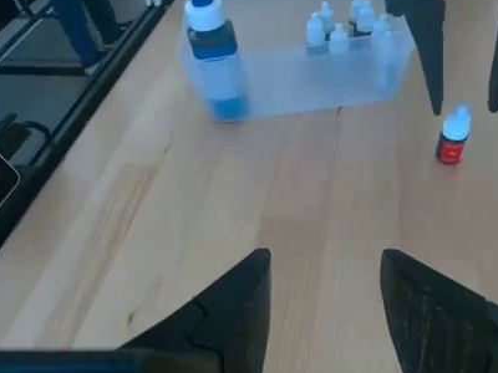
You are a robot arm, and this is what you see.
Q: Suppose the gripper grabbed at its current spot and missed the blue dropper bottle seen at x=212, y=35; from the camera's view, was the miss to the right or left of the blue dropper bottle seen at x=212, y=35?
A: right
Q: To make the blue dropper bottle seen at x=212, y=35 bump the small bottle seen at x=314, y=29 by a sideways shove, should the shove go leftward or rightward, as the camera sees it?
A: rightward
